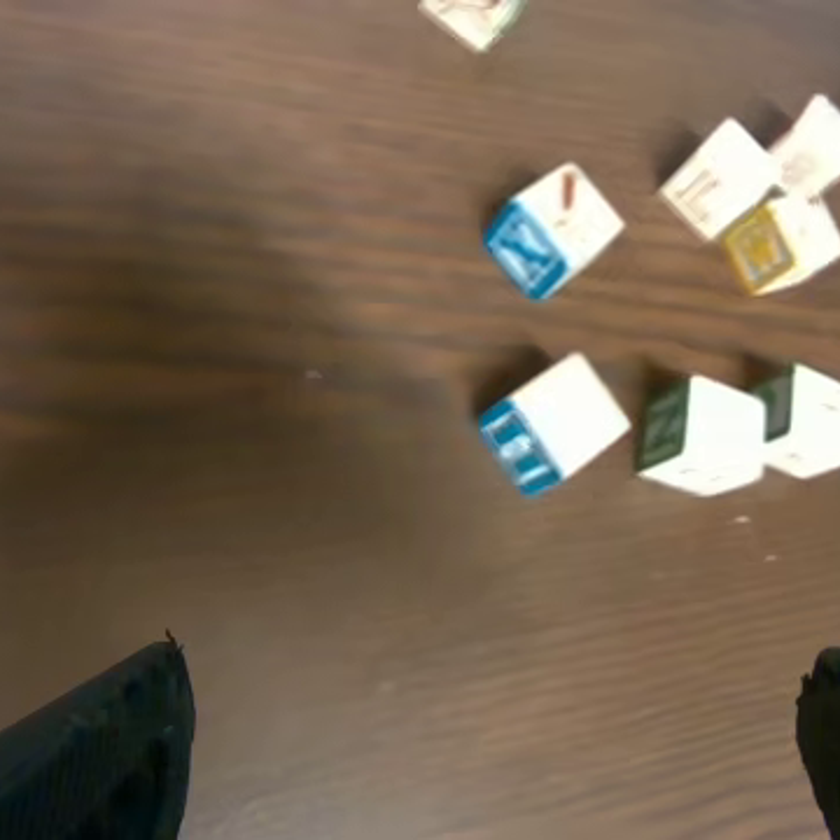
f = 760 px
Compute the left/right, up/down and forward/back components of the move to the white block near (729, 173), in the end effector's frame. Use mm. right: 92 millimeters, then up: 29 millimeters, then forward: 243 millimeters
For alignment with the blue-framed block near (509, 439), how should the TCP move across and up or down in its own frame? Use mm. right: 5 millimeters, then down: 38 millimeters
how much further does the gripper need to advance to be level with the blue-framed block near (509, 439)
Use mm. around 142 millimeters
